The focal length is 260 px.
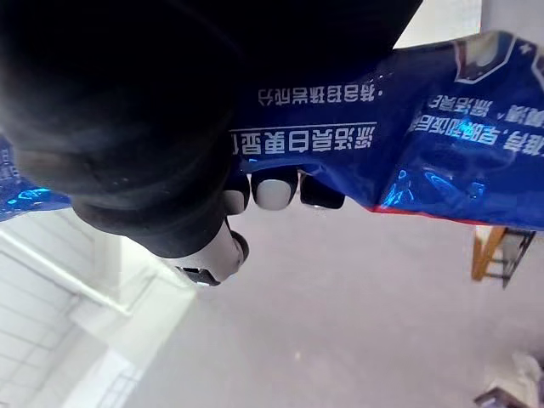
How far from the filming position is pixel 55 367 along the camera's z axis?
114.9 centimetres

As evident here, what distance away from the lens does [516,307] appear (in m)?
0.601

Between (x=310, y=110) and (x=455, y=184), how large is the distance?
51mm

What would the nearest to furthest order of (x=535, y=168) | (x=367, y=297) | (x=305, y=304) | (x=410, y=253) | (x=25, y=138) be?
(x=25, y=138) < (x=535, y=168) < (x=410, y=253) < (x=367, y=297) < (x=305, y=304)

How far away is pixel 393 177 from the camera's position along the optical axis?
8.4 centimetres

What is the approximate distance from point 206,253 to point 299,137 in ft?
0.161

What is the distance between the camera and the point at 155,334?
1.168 metres

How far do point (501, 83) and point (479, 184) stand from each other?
28 millimetres

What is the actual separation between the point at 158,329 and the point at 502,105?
1.350 m

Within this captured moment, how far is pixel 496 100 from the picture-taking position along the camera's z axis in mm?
71

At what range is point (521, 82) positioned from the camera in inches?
2.68

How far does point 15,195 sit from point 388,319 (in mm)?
945

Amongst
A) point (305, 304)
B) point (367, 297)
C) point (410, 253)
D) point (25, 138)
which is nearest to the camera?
point (25, 138)

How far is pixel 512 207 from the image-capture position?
0.078 m

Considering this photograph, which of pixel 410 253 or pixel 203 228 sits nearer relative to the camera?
pixel 203 228

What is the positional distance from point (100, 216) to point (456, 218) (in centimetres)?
10.8

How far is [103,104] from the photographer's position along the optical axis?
0.131 ft

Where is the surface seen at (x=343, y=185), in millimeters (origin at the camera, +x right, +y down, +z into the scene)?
(28, -10, 88)

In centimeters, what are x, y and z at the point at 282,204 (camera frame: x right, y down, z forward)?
(0.8, -0.4, 10.6)

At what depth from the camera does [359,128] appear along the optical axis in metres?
0.079

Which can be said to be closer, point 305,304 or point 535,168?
point 535,168

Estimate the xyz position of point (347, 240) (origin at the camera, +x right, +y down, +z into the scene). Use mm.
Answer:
(225, 70, 683)

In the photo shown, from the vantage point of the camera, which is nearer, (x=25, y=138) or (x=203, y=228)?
(x=25, y=138)
